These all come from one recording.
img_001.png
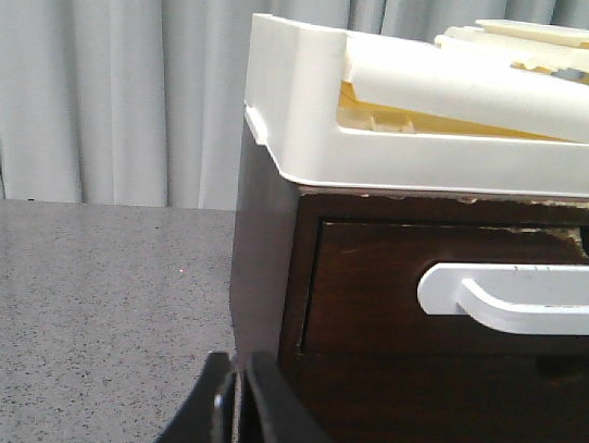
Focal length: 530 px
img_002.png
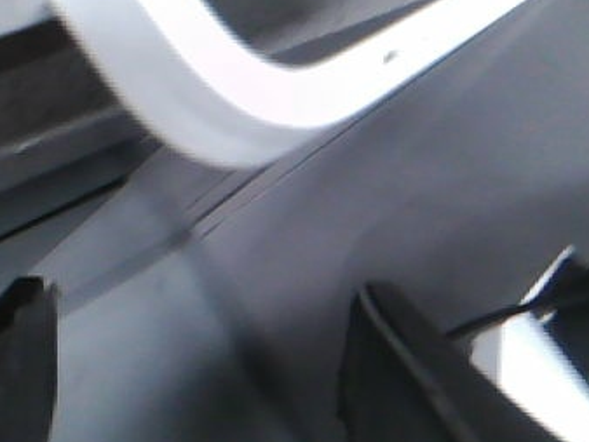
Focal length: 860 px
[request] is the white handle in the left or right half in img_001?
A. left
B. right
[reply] B
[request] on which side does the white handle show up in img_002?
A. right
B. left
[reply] B
